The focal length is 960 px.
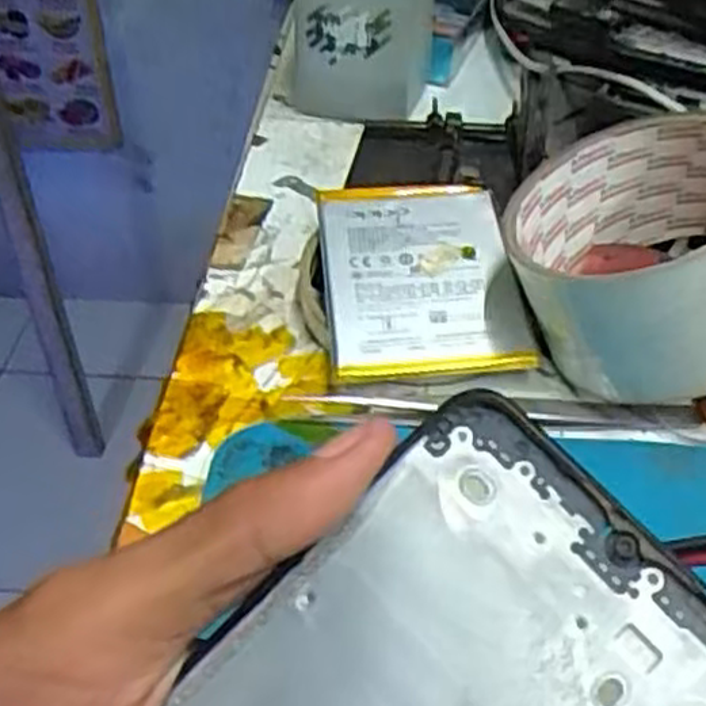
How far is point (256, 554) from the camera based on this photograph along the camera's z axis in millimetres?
152

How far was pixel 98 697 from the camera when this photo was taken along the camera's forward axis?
0.15m

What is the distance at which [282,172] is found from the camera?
40.3 cm

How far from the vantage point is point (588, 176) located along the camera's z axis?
0.32m

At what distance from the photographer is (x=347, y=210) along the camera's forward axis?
0.34 m

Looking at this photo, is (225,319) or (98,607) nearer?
(98,607)

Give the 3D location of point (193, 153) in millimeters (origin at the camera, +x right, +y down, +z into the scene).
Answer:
(-287, -360, 1741)

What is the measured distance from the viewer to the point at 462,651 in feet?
0.49

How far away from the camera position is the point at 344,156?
1.370 feet

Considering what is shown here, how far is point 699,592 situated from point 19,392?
1.62 metres

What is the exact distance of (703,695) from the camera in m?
0.14

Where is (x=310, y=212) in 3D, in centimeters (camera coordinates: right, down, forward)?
(-1.7, -5.6, 38.2)

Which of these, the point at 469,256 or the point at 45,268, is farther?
the point at 45,268

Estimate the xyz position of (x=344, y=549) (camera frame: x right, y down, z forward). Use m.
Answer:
(-0.001, 0.032, 0.159)

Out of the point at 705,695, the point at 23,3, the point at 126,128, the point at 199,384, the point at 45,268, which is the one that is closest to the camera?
the point at 705,695

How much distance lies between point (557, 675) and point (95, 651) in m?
0.07

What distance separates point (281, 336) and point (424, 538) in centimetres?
17.5

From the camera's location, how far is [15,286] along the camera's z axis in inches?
68.09

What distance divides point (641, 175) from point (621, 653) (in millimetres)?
210

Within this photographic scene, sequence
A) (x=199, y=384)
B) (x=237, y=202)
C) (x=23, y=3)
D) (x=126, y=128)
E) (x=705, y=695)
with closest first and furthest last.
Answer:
(x=705, y=695) → (x=199, y=384) → (x=237, y=202) → (x=23, y=3) → (x=126, y=128)

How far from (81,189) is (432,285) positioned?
5.002ft

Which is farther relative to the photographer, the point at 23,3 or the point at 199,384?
the point at 23,3

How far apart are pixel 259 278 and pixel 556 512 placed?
21.4 centimetres
